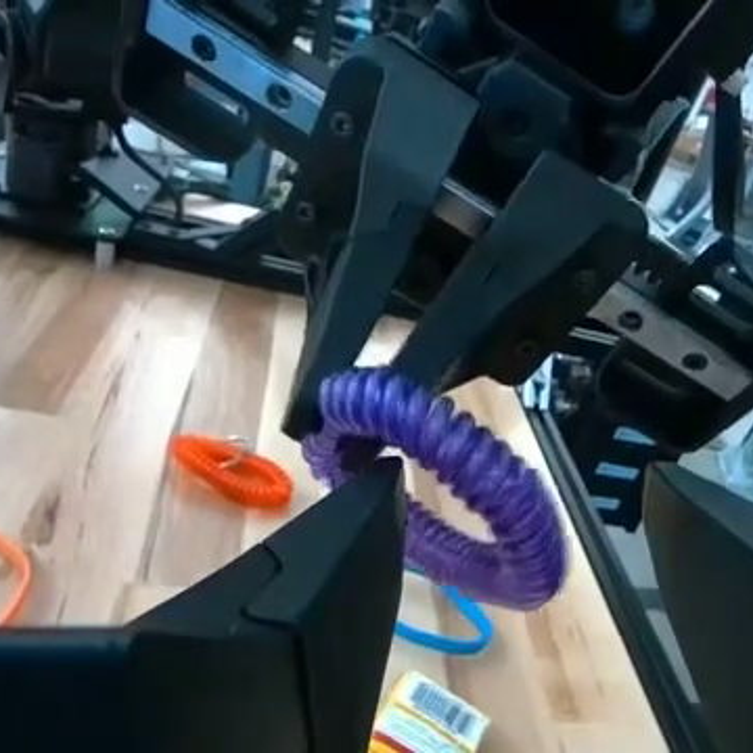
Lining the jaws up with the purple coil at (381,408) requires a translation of 2 cm to the left and 2 cm up.
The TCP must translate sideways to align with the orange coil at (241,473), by 12 cm to the left.
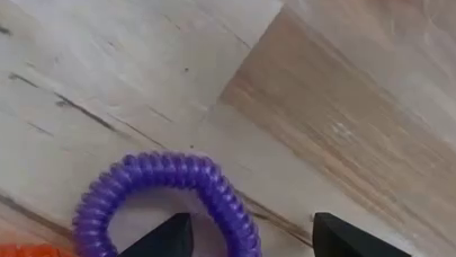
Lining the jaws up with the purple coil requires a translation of 2 cm to the left and 2 cm up.
